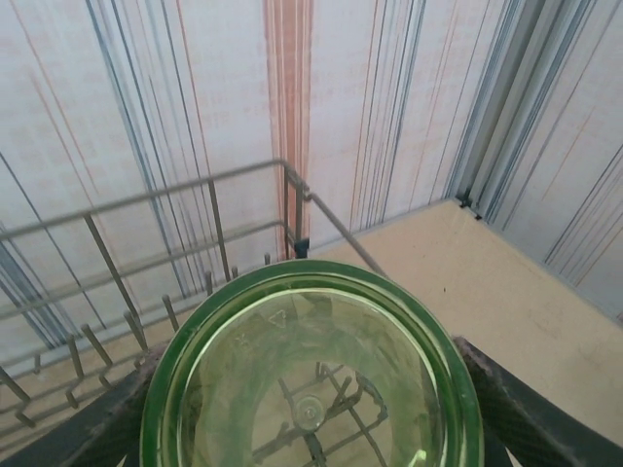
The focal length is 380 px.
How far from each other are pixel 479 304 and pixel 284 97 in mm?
296

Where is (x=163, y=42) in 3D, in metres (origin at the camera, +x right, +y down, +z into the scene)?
(-0.104, -0.136, 0.270)

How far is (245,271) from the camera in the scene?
448 millimetres

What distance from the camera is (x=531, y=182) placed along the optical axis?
0.49 metres

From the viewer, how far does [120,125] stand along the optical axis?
0.954 feet

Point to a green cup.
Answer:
[310,384]

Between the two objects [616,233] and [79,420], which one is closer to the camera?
[79,420]

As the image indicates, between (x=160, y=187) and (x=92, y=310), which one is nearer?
(x=160, y=187)

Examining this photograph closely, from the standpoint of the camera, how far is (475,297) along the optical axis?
0.42 meters

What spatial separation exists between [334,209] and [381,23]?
20.9 cm

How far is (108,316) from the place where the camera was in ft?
1.27

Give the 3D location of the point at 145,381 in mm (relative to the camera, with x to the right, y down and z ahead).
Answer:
(-32, 30, 74)

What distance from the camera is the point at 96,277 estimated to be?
362 millimetres

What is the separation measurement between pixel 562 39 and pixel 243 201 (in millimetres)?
386

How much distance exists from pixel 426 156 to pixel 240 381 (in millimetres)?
464

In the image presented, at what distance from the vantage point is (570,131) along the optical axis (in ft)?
1.42

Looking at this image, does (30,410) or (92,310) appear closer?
(30,410)

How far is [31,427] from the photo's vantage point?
0.30 meters
